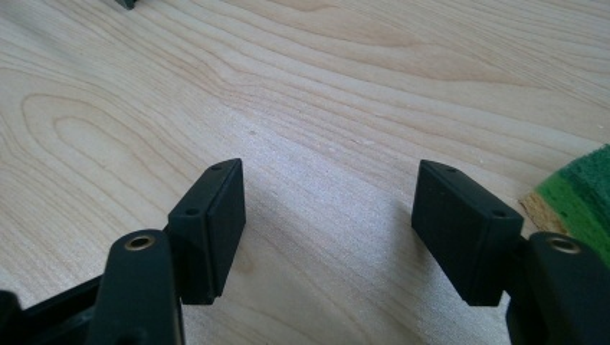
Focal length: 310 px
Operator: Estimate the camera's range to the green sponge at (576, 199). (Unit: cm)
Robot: 9.0 cm.
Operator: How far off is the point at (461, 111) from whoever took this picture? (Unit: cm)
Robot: 12.9 cm or so.
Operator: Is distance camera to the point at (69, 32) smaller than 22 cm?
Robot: Yes.
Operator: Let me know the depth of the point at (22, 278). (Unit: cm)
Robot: Estimated at 9.7 cm.
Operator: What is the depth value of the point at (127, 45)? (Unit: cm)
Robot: About 14.9 cm.
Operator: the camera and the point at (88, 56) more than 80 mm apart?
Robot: Yes.
